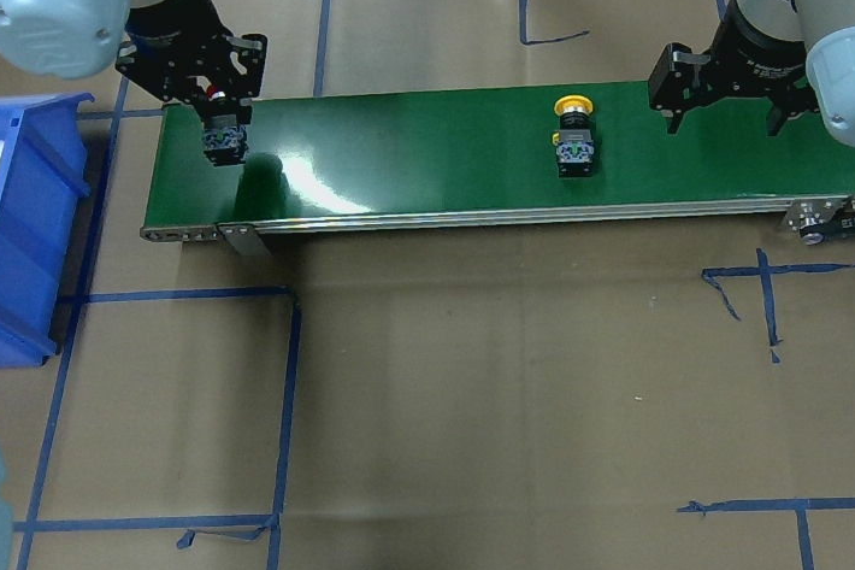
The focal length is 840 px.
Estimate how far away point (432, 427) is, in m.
0.829
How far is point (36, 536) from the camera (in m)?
0.801
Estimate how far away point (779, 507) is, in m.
0.775
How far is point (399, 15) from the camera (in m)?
1.044
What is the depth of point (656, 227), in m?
0.901
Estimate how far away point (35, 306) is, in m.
0.859
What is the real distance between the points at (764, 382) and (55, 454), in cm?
70.4
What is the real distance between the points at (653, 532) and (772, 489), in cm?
11.8
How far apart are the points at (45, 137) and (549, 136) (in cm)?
52.6
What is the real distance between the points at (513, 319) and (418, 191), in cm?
16.4
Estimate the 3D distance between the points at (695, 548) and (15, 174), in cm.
74.8
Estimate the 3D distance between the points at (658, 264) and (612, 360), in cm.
11.9
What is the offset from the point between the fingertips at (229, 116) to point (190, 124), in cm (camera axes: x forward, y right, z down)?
7.1, -6.5, -0.6
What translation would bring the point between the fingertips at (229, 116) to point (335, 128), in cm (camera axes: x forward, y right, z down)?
6.4, 9.2, -0.1
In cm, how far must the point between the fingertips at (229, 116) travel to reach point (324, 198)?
12.1
